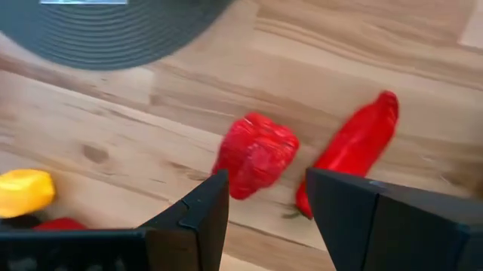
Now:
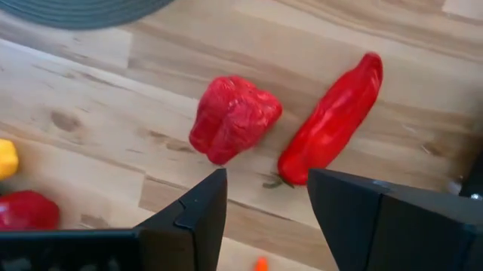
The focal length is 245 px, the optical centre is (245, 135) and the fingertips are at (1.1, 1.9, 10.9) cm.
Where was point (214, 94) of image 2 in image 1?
[235, 137]
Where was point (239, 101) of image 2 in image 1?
[259, 146]
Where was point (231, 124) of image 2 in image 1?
[251, 166]
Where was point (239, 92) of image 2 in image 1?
[259, 135]
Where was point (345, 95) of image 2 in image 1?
[361, 132]
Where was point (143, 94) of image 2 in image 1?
[166, 129]
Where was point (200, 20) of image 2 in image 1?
[219, 59]
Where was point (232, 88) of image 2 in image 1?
[252, 132]
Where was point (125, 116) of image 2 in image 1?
[150, 149]
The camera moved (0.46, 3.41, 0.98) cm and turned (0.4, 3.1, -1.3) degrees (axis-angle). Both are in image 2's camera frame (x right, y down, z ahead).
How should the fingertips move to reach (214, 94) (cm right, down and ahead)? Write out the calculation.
Match in image 1: (235, 137)
Lens distortion: small
Corrected for the turn = (235, 137) rotated by (-0.4, -3.1, 1.3) degrees = (222, 138)
Parallax in y = 138 - 94 = 44 px
Pixels from centre = 138 - 135 = 3 px
Depth = (focal length · move down - pixels from centre · move ahead) / parallax = (245 · 3.41 - 3 · 0.98) / 44 = (835.45 - 2.94) / 44 = 832.51 / 44 = 18.9 cm
Right of the camera = (x - centre x) · depth / focal length = (214 - 245) · 18.9 / 245 = -2.4 cm
Down from the camera = (y - centre y) · depth / focal length = (94 - 135) · 18.9 / 245 = -3.2 cm
Offset = (right, down, depth) - fingertips = (-2.4, -3.2, 18.9) - (1.1, 1.9, 10.9) = (-3.5, -5.1, 8.0) cm
Would closing now pinch that exact spot? no
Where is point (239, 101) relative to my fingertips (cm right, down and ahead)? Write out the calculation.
Match in image 1: (259, 146)
Lens distortion: small
Corrected for the turn = (259, 146) rotated by (-0.4, -3.1, 1.3) degrees = (245, 148)
Parallax in y = 148 - 101 = 47 px
Pixels from centre = 148 - 135 = 13 px
Depth = (focal length · move down - pixels from centre · move ahead) / parallax = (245 · 3.41 - 13 · 0.98) / 47 = (835.45 - 12.74) / 47 = 822.71 / 47 = 17.5 cm
Right of the camera = (x - centre x) · depth / focal length = (239 - 245) · 17.5 / 245 = -0.4 cm
Down from the camera = (y - centre y) · depth / focal length = (101 - 135) · 17.5 / 245 = -2.4 cm
Offset = (right, down, depth) - fingertips = (-0.4, -2.4, 17.5) - (1.1, 1.9, 10.9) = (-1.5, -4.3, 6.6) cm
Would closing now pinch that exact spot? no
